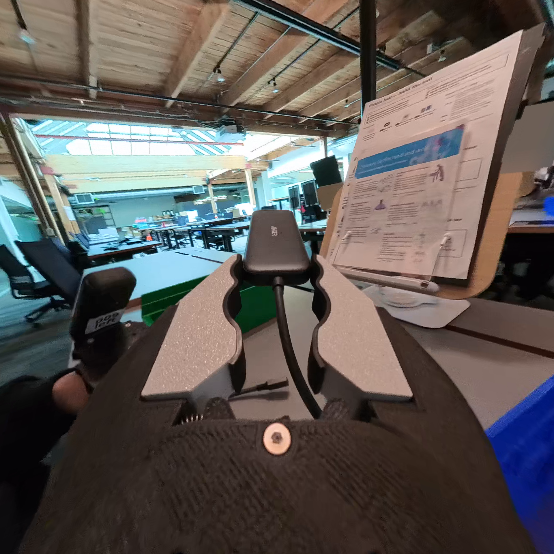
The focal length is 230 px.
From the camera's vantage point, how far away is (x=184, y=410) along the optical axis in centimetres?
6.1

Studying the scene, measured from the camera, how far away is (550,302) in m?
1.715

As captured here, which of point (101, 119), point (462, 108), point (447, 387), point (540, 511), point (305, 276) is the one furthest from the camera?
point (101, 119)

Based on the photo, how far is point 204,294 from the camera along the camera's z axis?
9.7 centimetres

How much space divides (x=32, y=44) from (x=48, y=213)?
234.1cm

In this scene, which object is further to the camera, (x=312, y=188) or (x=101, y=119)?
(x=101, y=119)

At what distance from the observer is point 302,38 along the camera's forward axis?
3.357m

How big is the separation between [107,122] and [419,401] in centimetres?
604.7

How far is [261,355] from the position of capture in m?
0.434

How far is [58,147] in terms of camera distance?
4960 mm

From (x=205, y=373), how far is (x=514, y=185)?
48.6 cm

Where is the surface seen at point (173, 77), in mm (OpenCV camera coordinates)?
(-1802, -3480, 4048)

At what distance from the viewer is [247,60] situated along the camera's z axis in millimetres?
4070

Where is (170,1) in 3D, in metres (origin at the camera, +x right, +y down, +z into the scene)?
(-1.259, -3.270, 2.760)

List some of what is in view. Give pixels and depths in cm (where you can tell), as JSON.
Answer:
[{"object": "dark grey USB hub", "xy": [274, 243], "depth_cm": 15.0}, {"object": "green bin", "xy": [177, 296]}]

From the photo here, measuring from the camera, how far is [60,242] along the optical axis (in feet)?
11.859

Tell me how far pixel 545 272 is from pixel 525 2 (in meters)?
3.822

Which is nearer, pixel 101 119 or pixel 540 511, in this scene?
pixel 540 511
